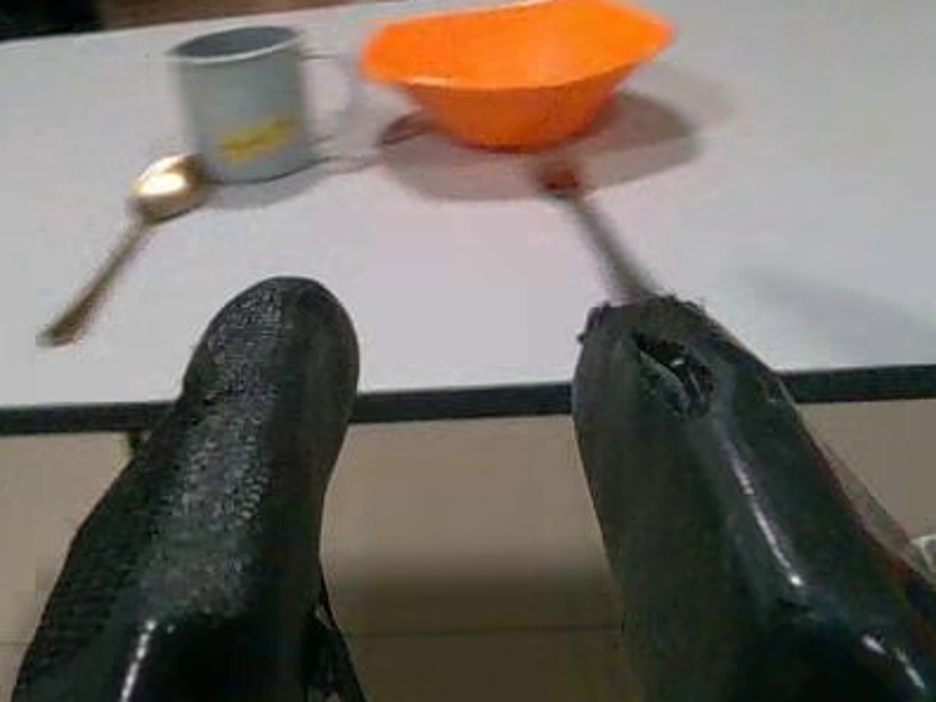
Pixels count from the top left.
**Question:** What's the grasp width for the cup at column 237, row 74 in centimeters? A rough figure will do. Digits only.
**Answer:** 7

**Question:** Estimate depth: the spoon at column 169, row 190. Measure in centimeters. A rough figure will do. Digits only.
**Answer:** 52

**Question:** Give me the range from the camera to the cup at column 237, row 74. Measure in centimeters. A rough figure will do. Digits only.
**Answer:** 52

